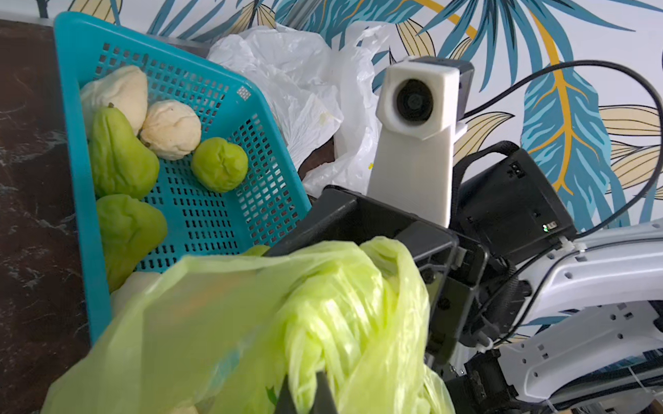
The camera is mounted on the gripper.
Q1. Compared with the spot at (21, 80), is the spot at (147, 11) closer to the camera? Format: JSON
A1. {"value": false}

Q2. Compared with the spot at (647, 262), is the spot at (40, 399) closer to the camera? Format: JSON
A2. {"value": true}

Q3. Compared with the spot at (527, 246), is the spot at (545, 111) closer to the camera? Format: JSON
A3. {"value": false}

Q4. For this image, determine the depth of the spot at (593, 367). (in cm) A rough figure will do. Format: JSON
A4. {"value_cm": 44}

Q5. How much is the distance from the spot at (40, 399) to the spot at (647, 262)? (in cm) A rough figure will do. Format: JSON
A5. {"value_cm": 49}

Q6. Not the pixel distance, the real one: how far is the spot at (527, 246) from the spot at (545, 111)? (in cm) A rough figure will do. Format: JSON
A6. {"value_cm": 57}

